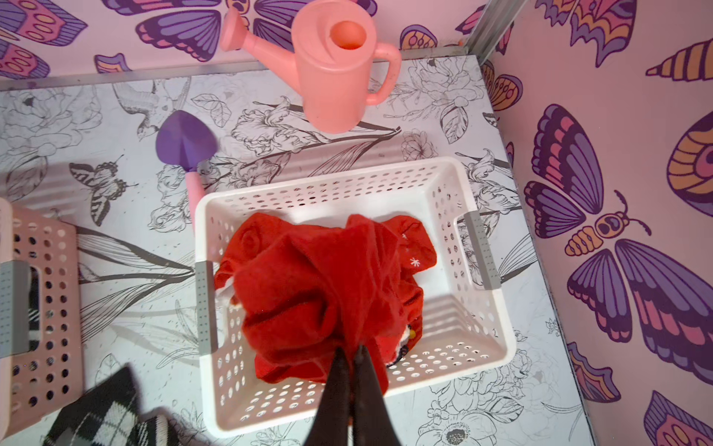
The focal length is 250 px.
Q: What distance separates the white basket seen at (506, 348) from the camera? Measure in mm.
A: 246
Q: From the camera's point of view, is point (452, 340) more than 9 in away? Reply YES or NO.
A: YES
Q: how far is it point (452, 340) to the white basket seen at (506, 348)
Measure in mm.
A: 76
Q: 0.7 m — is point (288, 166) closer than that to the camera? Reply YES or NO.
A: YES
